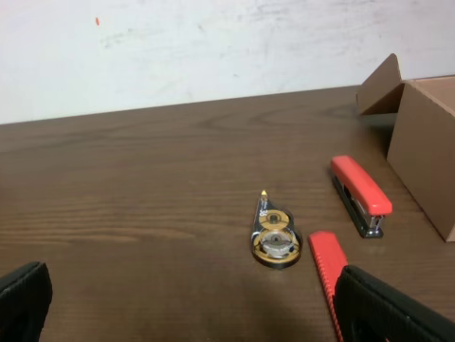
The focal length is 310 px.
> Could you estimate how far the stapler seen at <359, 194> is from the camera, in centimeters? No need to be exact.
28cm
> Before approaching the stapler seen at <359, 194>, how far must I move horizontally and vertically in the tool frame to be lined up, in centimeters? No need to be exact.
right 16cm / down 7cm
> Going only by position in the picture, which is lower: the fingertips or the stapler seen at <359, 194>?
the fingertips
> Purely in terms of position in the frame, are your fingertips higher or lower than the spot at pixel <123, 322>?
higher
